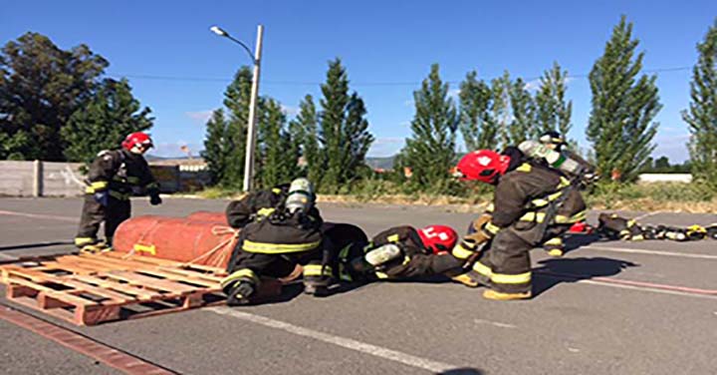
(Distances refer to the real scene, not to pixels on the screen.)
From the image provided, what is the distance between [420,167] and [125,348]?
2464 cm

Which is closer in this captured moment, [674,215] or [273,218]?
[273,218]

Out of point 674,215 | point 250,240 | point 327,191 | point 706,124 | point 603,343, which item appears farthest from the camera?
point 327,191

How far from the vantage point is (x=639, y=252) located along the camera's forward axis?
30.4 ft

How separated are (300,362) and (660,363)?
7.81ft

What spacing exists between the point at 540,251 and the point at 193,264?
5.58 meters

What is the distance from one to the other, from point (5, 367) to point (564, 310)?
14.6 ft

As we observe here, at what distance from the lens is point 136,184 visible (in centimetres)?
827

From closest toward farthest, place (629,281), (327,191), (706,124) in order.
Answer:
(629,281), (706,124), (327,191)

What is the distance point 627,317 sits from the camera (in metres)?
5.12

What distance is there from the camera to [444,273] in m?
6.16

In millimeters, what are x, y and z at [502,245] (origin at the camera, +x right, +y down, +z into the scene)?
(1403, 568, 5664)

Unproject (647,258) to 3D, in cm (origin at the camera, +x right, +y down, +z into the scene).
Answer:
(431, 106, 865)

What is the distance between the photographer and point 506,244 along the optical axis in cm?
565

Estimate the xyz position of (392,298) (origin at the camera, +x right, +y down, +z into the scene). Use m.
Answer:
(0.34, 1.10, 5.76)

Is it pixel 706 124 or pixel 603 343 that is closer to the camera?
pixel 603 343

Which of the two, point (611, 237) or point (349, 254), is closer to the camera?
point (349, 254)

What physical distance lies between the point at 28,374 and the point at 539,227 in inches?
173

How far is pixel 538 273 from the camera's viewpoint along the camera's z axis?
7367mm

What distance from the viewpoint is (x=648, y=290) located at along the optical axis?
20.7 ft

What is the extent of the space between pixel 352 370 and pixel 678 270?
5812mm

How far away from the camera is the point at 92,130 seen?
34125 millimetres

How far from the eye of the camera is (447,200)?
79.1 ft
